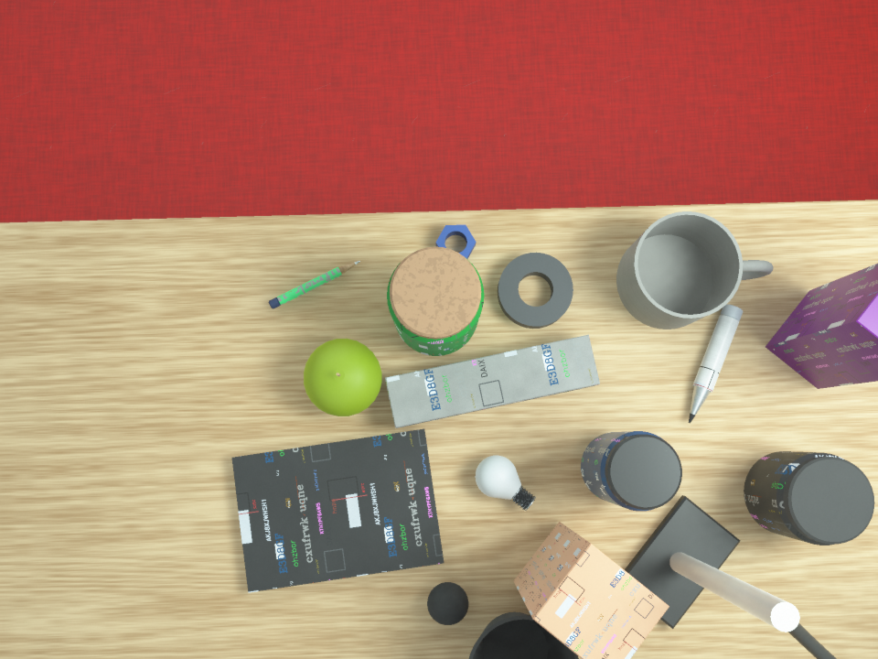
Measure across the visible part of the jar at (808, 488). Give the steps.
Physical span: about 7.2 cm
Endpoints: (807, 541), (810, 452)
Apparent span = sqrt((810 - 807)^2 + (541 - 452)^2) = 89 px
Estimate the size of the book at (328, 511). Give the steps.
Physical span: about 17.5 cm
Endpoints: (240, 525), (433, 496)
Apparent span = sqrt((433 - 240)^2 + (525 - 496)^2) = 195 px
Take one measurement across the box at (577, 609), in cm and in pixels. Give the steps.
Physical span: about 6.6 cm
Endpoints: (556, 637), (615, 563)
Apparent span = sqrt((615 - 556)^2 + (637 - 563)^2) = 95 px
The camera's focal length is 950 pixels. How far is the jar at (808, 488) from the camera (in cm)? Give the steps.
Depth = focal length * physical span / apparent span = 950 * 7.2 / 89 = 76.9 cm
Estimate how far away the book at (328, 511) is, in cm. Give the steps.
Depth = focal length * physical span / apparent span = 950 * 17.5 / 195 = 85.3 cm
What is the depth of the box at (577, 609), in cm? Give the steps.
Depth = focal length * physical span / apparent span = 950 * 6.6 / 95 = 66.0 cm
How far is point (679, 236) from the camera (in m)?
0.882
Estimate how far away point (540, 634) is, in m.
0.841
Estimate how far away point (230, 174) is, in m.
1.656
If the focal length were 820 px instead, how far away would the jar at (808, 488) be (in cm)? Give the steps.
Depth = focal length * physical span / apparent span = 820 * 7.2 / 89 = 66.3 cm
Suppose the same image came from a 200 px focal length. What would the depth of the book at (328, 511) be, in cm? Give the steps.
Depth = focal length * physical span / apparent span = 200 * 17.5 / 195 = 17.9 cm
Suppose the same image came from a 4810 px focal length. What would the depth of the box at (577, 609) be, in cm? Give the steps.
Depth = focal length * physical span / apparent span = 4810 * 6.6 / 95 = 334.2 cm
